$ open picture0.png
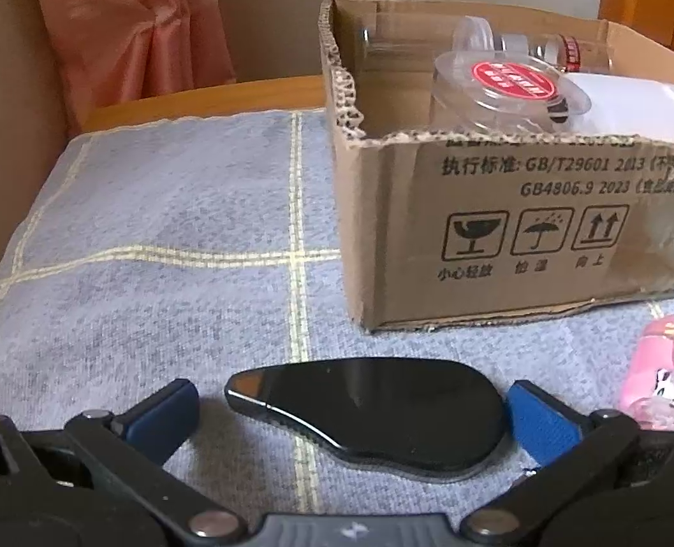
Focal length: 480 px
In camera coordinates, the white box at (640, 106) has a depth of 20.0 centimetres.
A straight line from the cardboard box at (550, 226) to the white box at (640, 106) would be 12.7 centimetres long.
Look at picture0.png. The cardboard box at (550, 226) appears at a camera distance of 14.4 centimetres.
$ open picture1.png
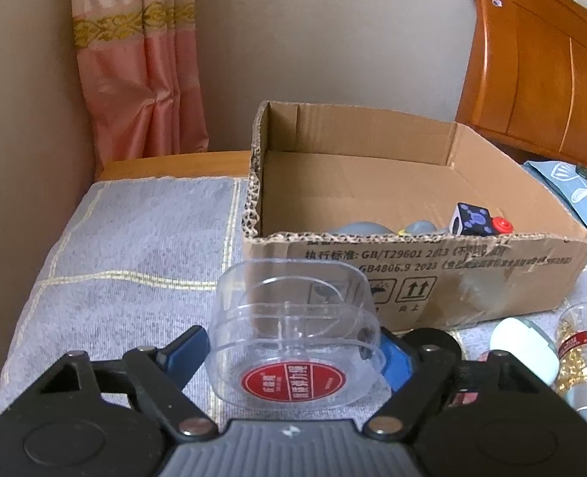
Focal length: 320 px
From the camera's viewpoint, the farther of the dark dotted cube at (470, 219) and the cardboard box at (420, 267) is the dark dotted cube.
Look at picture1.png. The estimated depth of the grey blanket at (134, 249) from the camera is 22.7 centimetres.
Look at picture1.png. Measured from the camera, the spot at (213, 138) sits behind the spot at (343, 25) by 18.0 centimetres.
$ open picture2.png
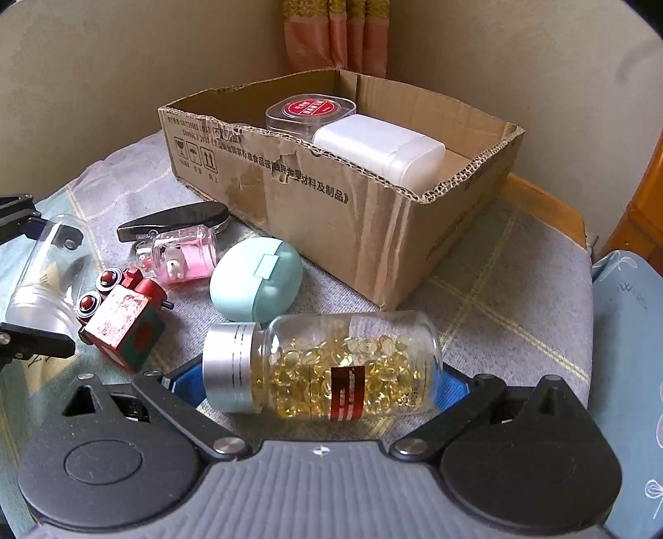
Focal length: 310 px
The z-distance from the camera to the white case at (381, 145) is 19.2 centimetres.
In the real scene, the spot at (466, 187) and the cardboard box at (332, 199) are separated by 7.3 centimetres, point to point.
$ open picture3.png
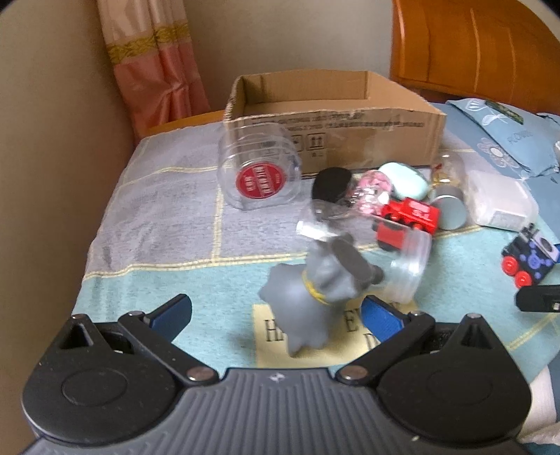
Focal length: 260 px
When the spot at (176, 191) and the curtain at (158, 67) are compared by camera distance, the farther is the curtain at (158, 67).
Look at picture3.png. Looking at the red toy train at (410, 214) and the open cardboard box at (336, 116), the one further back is the open cardboard box.
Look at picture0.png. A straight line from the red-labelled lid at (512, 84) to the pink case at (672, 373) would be 15.2 centimetres long.
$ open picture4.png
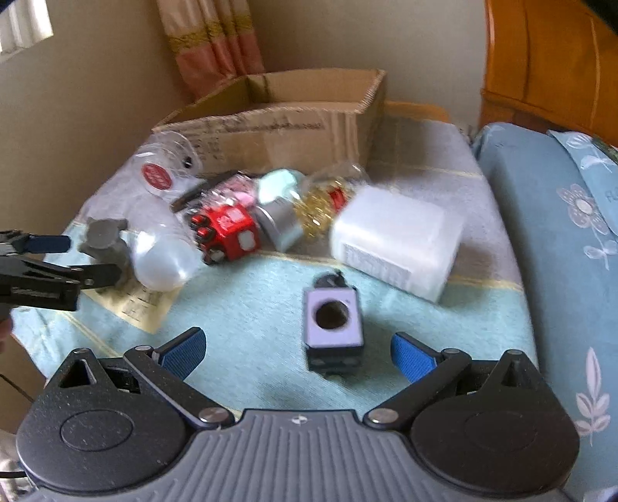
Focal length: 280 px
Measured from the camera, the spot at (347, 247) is 19.5 centimetres away.
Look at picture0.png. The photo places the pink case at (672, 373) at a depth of 12.2 centimetres.
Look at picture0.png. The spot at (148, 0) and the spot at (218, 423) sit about 54.2 centimetres from each other.
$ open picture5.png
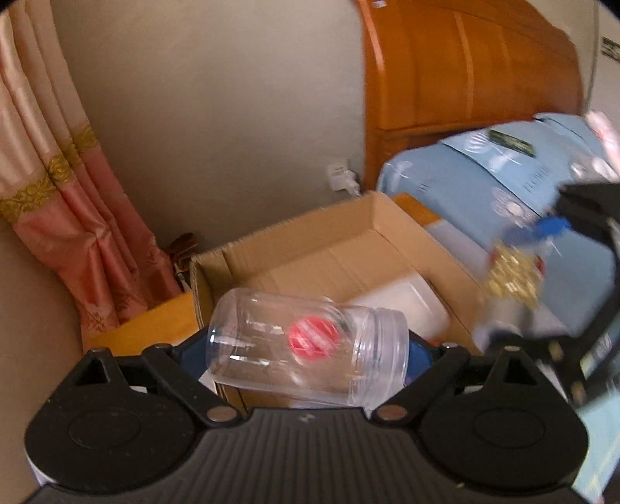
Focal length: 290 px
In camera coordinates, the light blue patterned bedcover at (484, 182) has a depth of 65.0 centimetres.
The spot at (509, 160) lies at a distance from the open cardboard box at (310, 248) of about 64.1 centimetres.
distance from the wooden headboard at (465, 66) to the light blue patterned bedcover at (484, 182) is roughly 40.1 centimetres
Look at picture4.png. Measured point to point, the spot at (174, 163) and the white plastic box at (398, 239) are 24.5 centimetres apart.
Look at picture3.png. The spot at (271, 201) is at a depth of 26.0 centimetres.
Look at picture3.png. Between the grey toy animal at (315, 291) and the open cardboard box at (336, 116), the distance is 18.4 centimetres.
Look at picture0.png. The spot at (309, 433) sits 13.5 centimetres from the camera.
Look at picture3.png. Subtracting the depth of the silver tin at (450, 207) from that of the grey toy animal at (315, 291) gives -6.9 centimetres.
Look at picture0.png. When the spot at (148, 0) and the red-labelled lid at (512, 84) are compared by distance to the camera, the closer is the red-labelled lid at (512, 84).
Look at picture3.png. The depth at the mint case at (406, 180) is 24.3 centimetres.
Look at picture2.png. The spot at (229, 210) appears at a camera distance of 22.5 centimetres.
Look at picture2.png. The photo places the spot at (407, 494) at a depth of 4.2 centimetres.
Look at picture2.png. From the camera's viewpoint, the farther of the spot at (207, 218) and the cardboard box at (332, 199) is the spot at (207, 218).
